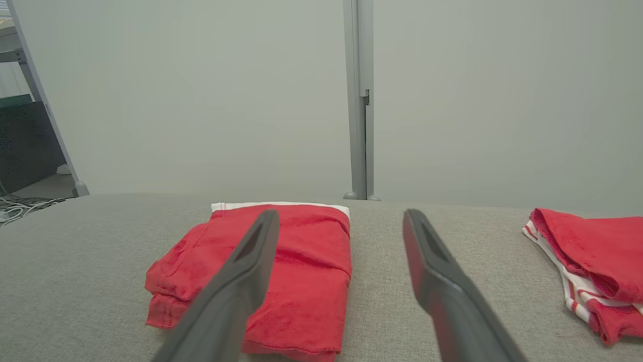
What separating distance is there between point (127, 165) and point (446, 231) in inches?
39.53

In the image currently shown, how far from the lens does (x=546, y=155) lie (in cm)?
64.3

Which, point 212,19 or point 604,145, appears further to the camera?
point 212,19

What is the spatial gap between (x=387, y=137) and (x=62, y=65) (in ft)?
3.16

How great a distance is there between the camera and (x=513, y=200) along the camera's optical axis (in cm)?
69.7

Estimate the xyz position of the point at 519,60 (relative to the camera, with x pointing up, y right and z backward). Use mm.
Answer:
(239, 394, -596)

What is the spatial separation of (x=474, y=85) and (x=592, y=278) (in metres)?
0.50

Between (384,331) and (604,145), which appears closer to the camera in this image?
(384,331)

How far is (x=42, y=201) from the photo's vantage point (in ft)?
5.33

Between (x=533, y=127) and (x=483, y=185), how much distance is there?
0.529 ft

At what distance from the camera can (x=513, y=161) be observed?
0.67 meters

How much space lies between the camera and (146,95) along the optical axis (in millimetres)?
881

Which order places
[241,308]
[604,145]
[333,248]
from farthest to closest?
[604,145] > [333,248] > [241,308]

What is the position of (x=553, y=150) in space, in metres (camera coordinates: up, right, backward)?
(0.065, 0.498, -0.636)

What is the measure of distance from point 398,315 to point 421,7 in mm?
602

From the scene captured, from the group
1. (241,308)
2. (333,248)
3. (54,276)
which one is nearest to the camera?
(241,308)

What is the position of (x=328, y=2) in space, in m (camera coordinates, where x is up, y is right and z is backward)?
(0.384, 0.014, -0.670)

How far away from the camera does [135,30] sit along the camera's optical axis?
81.4 centimetres

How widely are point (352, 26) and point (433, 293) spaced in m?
0.70

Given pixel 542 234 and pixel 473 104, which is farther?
pixel 473 104

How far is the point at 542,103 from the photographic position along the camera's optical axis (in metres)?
0.61

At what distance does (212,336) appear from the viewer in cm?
6.1

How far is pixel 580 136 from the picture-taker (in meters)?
0.61
